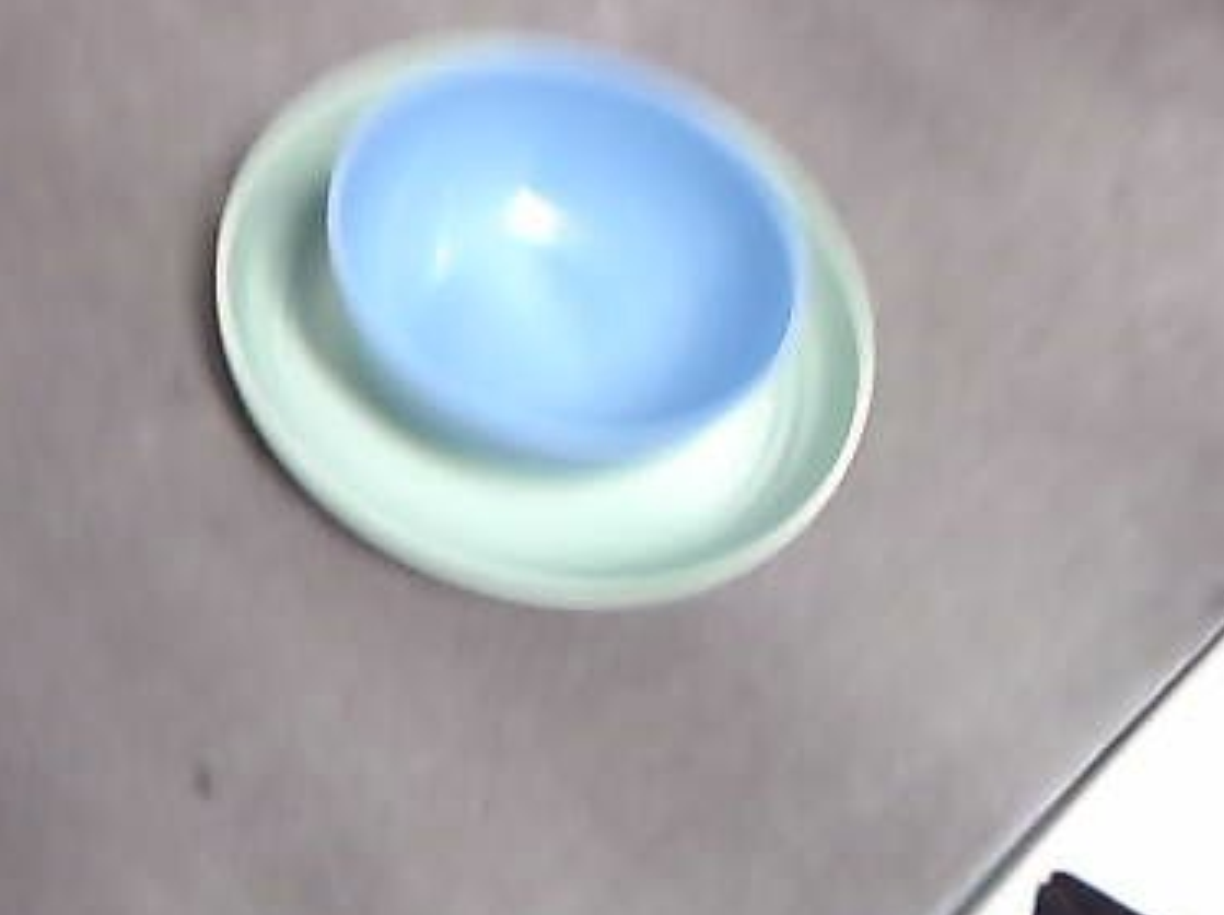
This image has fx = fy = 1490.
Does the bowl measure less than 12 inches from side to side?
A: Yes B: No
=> A
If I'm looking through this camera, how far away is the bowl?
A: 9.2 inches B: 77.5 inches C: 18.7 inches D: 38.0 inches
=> C
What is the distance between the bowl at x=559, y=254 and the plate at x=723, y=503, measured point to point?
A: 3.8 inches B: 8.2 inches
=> A
